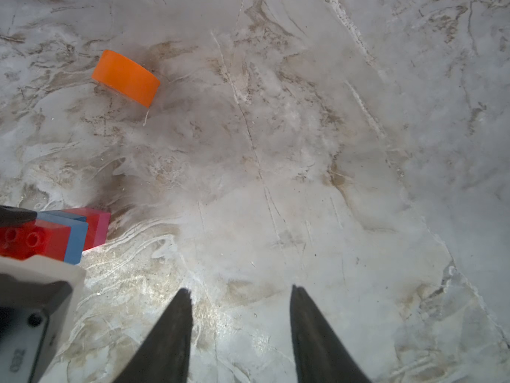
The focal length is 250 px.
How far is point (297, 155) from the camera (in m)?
0.265
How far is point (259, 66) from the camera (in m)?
0.278
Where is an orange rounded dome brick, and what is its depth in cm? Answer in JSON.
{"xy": [118, 72], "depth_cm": 24.9}
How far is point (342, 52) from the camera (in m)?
0.273
